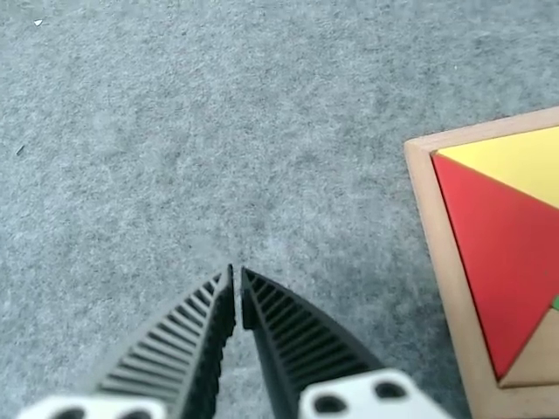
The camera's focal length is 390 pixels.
Between pixel (124, 107) and pixel (154, 311), which is at greater depth?
Answer: pixel (124, 107)
Between pixel (406, 405) and pixel (314, 31), which is at greater depth?
Answer: pixel (314, 31)
Between pixel (534, 250) and pixel (417, 25), which is at greater depth?
Answer: pixel (417, 25)
Distance of pixel (280, 54) from camera < 0.32 m? Reply YES or NO.
Answer: YES
Could you work out the distance between pixel (280, 54) and pixel (154, 311) (metres)? Digits only.
Answer: 0.166
